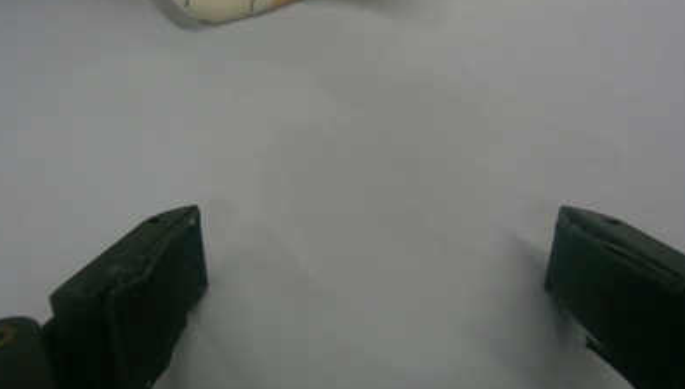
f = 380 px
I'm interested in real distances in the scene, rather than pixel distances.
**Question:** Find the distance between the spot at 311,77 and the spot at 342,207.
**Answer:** The actual distance between the spot at 311,77 and the spot at 342,207 is close to 2.1 in.

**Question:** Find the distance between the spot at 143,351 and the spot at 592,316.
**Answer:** The actual distance between the spot at 143,351 and the spot at 592,316 is close to 3.2 in.

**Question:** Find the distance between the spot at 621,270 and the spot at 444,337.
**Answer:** The actual distance between the spot at 621,270 and the spot at 444,337 is close to 1.7 in.

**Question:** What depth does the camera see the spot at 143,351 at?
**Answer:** The depth of the spot at 143,351 is 2.5 in.

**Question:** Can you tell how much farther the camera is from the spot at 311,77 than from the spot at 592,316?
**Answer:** Subtracting the depth of the spot at 592,316 from that of the spot at 311,77 gives 2.5 in.

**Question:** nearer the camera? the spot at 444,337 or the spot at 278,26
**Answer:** Of the spot at 444,337 and the spot at 278,26, nearest the camera position is the spot at 444,337.

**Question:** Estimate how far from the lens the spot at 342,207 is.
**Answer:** Along the camera's viewing axis, the spot at 342,207 is 4.3 in out.

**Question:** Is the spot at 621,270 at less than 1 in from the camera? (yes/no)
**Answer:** No.

